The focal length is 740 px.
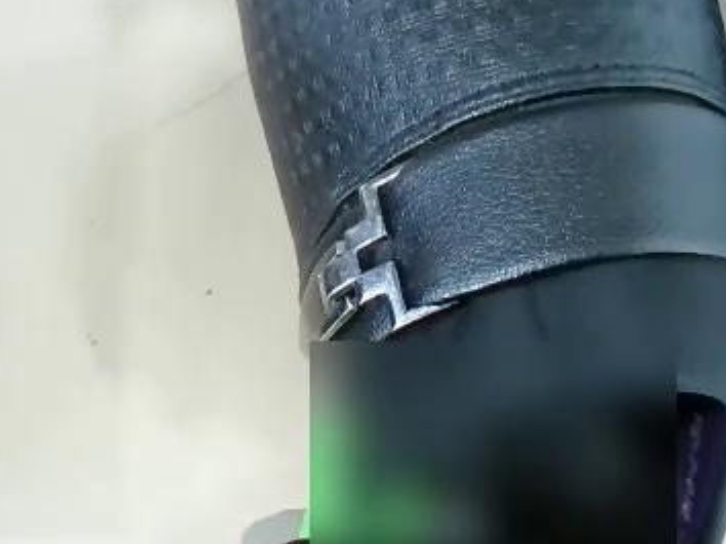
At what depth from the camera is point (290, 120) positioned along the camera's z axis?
127 millimetres

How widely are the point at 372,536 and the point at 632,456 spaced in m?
0.03

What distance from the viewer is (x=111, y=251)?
0.610ft

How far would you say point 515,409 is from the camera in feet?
0.29

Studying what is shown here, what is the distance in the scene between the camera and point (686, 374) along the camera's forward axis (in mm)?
97

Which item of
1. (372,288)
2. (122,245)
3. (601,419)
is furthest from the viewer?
(122,245)

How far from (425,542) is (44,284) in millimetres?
144

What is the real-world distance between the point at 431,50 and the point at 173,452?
147mm

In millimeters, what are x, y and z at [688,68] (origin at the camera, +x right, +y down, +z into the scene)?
(50, -32, 105)

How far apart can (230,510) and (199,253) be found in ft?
0.27

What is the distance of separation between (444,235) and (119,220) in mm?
108

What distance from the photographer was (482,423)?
0.09 metres

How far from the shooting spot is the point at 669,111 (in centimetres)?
10.1

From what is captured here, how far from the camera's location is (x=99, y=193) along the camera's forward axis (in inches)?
7.07

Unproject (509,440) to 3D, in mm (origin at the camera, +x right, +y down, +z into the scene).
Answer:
(18, 20, 87)

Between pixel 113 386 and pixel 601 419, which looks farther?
pixel 113 386

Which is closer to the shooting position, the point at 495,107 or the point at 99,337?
the point at 495,107

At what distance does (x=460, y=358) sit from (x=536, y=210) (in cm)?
2.3

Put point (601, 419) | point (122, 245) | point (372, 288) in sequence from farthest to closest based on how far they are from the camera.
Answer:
point (122, 245)
point (372, 288)
point (601, 419)

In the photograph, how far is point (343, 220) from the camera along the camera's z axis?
11.5cm

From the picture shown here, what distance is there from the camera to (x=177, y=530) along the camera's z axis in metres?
0.22

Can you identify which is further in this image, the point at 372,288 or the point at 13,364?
the point at 13,364

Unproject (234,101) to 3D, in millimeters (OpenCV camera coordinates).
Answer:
(-30, -41, 172)
